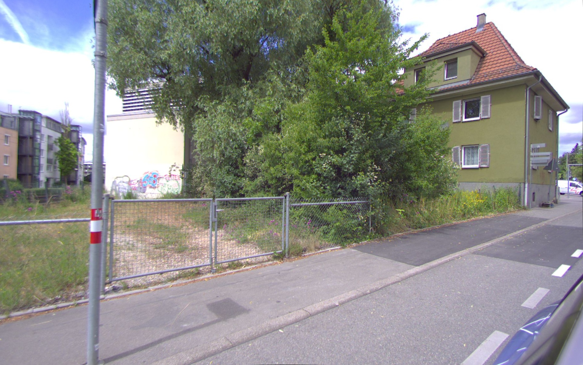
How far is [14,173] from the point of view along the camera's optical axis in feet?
144

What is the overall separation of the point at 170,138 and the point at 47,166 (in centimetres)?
5184

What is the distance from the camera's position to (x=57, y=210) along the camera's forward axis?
527 inches

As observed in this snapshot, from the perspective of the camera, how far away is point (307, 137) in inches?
319

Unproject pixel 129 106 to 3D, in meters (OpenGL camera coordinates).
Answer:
(-16.64, 7.26, -31.67)

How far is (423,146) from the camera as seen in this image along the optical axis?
450 inches

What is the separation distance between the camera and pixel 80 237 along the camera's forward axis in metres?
6.73

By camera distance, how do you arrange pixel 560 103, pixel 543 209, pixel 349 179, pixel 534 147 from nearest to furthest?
pixel 349 179 < pixel 543 209 < pixel 534 147 < pixel 560 103

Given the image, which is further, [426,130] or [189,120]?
[189,120]

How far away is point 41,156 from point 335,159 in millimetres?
68402

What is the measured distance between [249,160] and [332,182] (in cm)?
469

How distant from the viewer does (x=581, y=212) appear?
49.0 ft

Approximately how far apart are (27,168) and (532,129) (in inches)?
2341

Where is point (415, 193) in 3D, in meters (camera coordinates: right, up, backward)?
(4.68, -0.50, -11.02)

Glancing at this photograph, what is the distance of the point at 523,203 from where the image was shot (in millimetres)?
15740

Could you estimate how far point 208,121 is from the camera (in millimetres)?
13372

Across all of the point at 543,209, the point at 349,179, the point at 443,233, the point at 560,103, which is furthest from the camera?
the point at 560,103

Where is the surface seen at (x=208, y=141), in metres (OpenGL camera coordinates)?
(-3.53, 1.61, -13.37)

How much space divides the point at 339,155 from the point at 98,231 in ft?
21.5

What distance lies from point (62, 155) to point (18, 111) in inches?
621

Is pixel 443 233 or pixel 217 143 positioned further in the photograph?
pixel 217 143

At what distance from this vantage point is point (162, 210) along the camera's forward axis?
13962 mm

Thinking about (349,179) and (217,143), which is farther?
(217,143)
